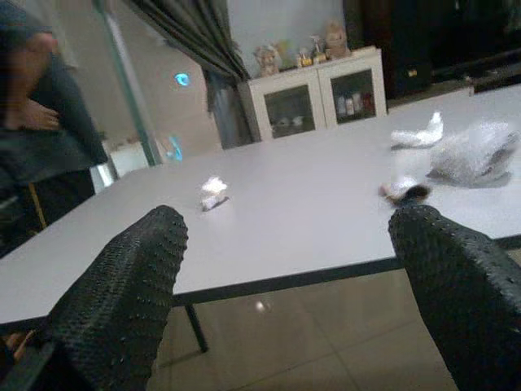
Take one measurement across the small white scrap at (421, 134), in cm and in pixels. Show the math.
True size ≈ 9.0 cm
Endpoints: (396, 146), (443, 124)
Size in the image = sqrt((443 - 396)^2 + (146 - 124)^2) = 52 px
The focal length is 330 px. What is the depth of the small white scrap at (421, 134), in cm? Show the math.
Depth = focal length * true size / size in the image = 330 * 9.0 / 52 = 57.1 cm
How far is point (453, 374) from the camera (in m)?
0.073
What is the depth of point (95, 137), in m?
0.904
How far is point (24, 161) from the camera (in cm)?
85.8
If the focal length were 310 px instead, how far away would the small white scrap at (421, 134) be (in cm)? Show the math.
Depth = focal length * true size / size in the image = 310 * 9.0 / 52 = 53.7 cm
